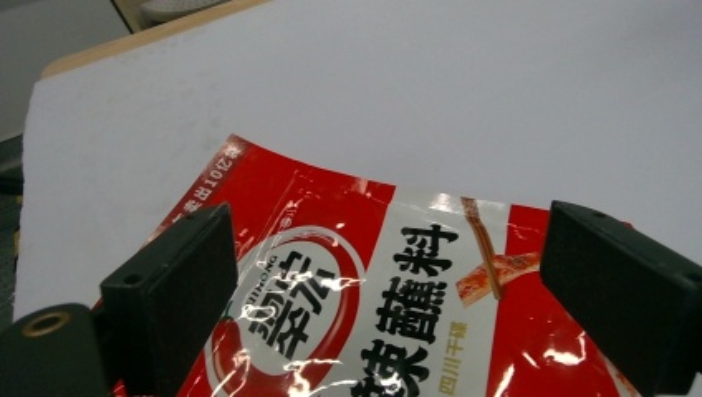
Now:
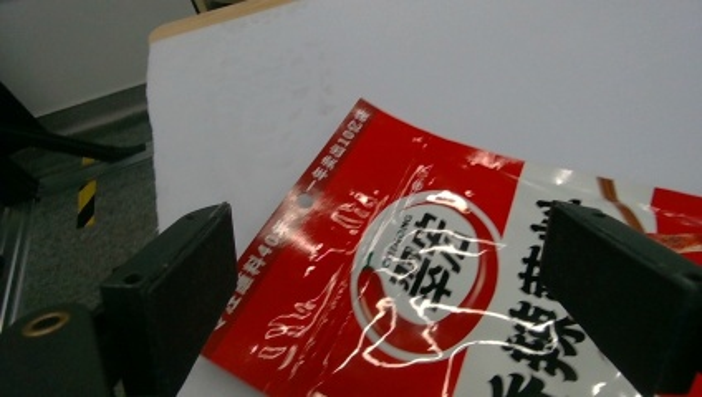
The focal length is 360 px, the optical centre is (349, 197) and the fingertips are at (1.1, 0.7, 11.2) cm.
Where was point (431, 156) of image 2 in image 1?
[303, 189]
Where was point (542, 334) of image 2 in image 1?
[390, 375]
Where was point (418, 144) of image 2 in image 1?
[290, 177]
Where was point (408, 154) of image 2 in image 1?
[279, 189]
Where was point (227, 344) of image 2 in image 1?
out of view
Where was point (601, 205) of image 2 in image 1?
[462, 228]
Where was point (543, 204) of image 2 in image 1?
[407, 231]
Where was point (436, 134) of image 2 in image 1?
[310, 165]
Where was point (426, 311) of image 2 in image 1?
[282, 360]
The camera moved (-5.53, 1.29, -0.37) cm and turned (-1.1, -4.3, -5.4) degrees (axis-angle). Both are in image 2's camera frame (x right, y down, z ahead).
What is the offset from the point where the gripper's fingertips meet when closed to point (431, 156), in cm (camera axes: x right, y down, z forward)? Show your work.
In image 1: (303, 189)
Lens distortion: small
With the camera's turn undone = (303, 189) rotated by (1.1, 4.3, 5.4) degrees = (331, 179)
Disparity in x = 331 - 431 = -100 px
Pixels from centre = 331 - 349 = -18 px
Depth = (focal length * move right - pixels from centre * move ahead) / disparity = (360 * (-5.53) - (-18) * (-0.37)) / (-100) = (-1990.8 - 6.66) / (-100) = -1997.46 / (-100) = 20.0 cm
Right of the camera = (x - centre x) * depth / focal length = (431 - 349) * 20.0 / 360 = 4.6 cm
Down from the camera = (y - centre y) * depth / focal length = (156 - 197) * 20.0 / 360 = -2.3 cm
From the fingertips = (right, down, depth) - fingertips = (4.6, -2.3, 20.0) - (1.1, 0.7, 11.2) = (3.5, -3.0, 8.8) cm
Between the fingers? no
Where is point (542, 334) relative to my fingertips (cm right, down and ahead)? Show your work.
In image 1: (390, 375)
Lens distortion: small
With the camera's turn undone = (390, 375) rotated by (1.1, 4.3, 5.4) degrees = (400, 372)
Disparity in x = 400 - 542 = -142 px
Pixels from centre = 400 - 349 = 51 px
Depth = (focal length * move right - pixels from centre * move ahead) / disparity = (360 * (-5.53) - 51 * (-0.37)) / (-142) = (-1990.8 - (-18.87)) / (-142) = -1971.93 / (-142) = 13.9 cm
Right of the camera = (x - centre x) * depth / focal length = (542 - 349) * 13.9 / 360 = 7.5 cm
Down from the camera = (y - centre y) * depth / focal length = (334 - 197) * 13.9 / 360 = 5.3 cm
From the fingertips = (right, down, depth) - fingertips = (7.5, 5.3, 13.9) - (1.1, 0.7, 11.2) = (6.4, 4.6, 2.7) cm
Between the fingers? no
